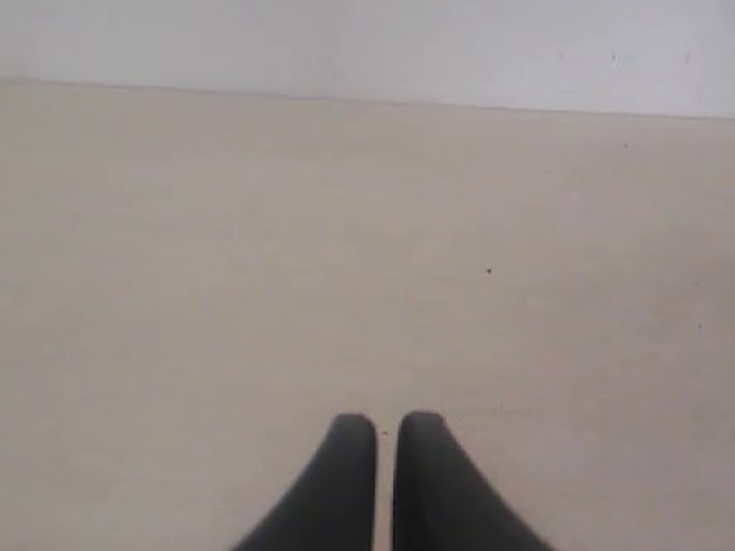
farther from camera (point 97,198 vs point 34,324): point 97,198
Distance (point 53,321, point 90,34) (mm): 307
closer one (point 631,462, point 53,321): point 631,462
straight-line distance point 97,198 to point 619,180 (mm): 354
